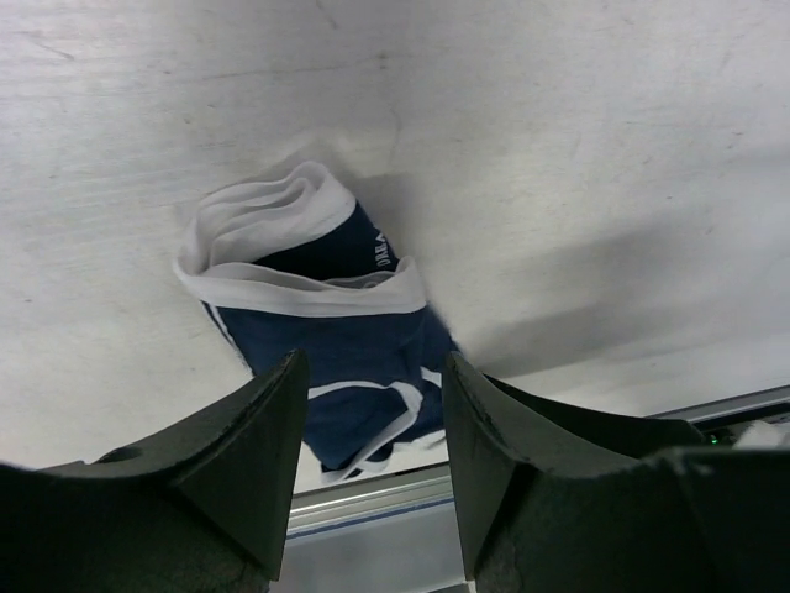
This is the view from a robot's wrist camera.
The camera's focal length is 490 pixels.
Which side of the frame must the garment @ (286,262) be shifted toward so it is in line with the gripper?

Right.

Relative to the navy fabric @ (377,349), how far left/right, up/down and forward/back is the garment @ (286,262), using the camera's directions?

31 millimeters to the left / 33 millimeters up / 28 millimeters back.

